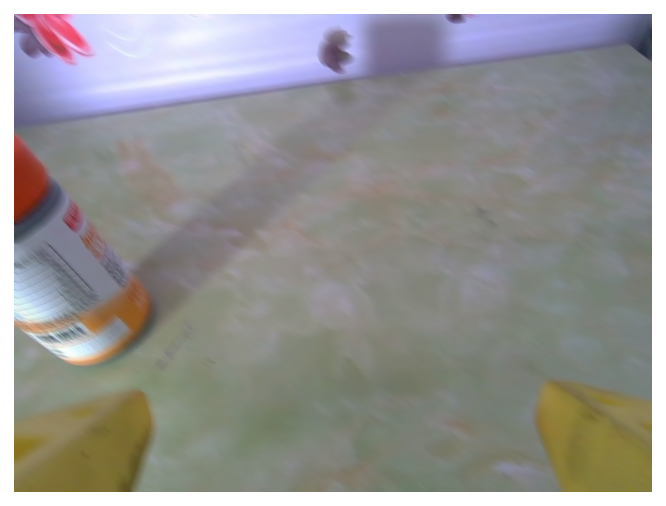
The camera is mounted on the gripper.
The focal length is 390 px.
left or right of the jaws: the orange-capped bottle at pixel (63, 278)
Left
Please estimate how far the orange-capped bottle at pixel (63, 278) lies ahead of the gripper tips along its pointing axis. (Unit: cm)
~7.4 centimetres
